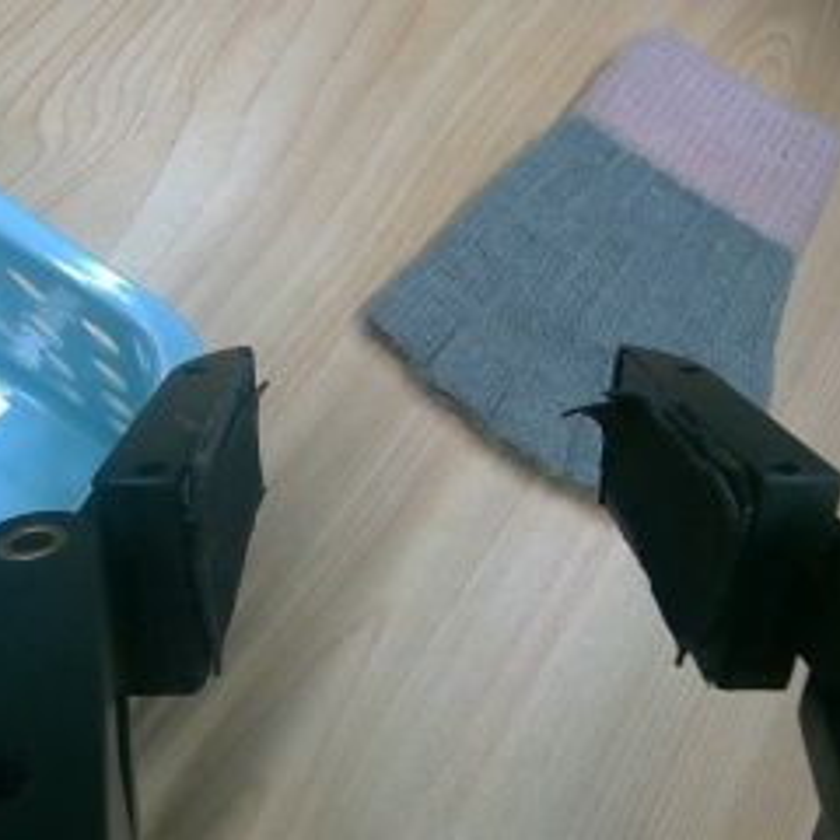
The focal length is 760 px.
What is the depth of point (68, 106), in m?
0.217
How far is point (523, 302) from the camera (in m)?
0.225
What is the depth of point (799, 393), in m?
0.235
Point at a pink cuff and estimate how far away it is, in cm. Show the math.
Location: (754, 152)
Edge pixels: (611, 65), (823, 195)
Size in the image = √((823 − 611)² + (195 − 65)²) = 249 px
Physical size ≈ 8.6 cm
Depth = focal length × physical size ÷ size in the image = 760 × 8.6 ÷ 249 = 26.2 cm
